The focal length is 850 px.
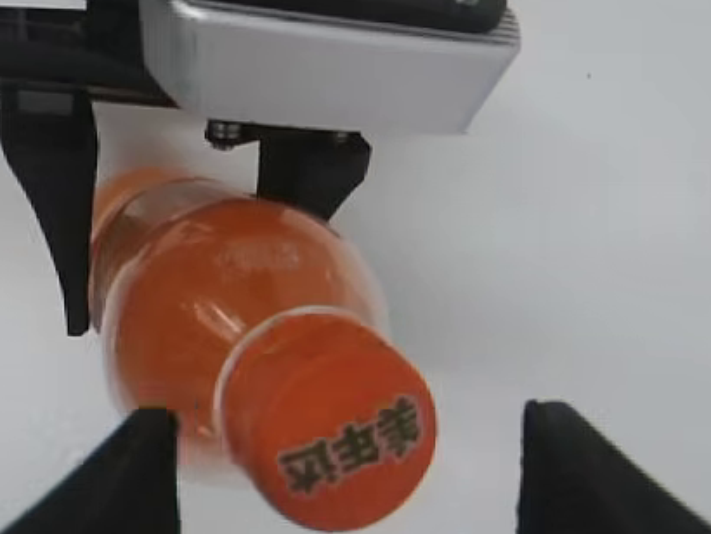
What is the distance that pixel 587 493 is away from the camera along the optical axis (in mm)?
92

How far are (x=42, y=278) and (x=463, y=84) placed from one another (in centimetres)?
21.5

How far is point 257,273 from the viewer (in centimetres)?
15.4

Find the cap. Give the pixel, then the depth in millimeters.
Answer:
(330, 437), 119 millimeters

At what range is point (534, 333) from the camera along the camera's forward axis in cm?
40.6

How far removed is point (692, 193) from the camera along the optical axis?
16.73 inches

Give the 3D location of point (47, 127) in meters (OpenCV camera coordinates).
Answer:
(-0.081, -0.037, 0.227)

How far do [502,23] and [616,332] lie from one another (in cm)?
27.6

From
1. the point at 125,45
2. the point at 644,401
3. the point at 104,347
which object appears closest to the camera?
the point at 104,347

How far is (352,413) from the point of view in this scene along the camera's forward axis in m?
0.120

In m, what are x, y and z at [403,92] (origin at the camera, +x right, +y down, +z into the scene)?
(0.009, -0.035, 0.170)

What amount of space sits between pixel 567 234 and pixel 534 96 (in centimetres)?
6.7

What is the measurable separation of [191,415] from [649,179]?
0.328 metres

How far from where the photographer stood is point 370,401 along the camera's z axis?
0.396 ft

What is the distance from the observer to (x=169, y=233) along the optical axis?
0.168m

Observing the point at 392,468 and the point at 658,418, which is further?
the point at 658,418

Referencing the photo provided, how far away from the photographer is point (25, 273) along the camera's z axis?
327 millimetres

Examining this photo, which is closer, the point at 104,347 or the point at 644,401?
the point at 104,347
